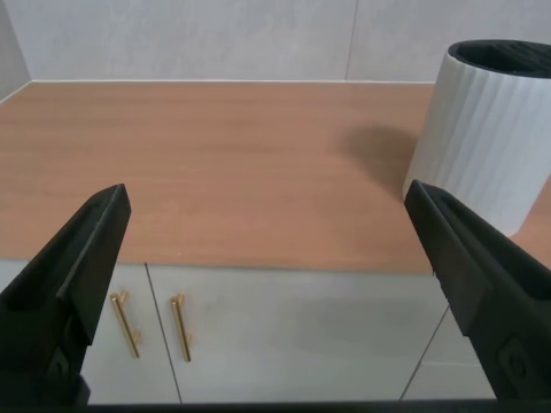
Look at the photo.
Pixel 161,94 is further than the holder at pixel 506,130 by how much? Answer in a sentence.
It's 43.7 cm farther away.
Pixel 37,118 is further than pixel 66,156 by how much? Answer in a sentence.
It's 11.5 cm farther away.
Pixel 142,133 is further than pixel 115,326 by how much? Answer in a sentence.
It's 13.0 cm farther away.
What's the range from the camera to pixel 177,160? Tell me briefly.
59.3 cm.
what's the real distance the holder at pixel 506,130 to pixel 372,319
Answer in a sentence.
I get 28.4 cm.
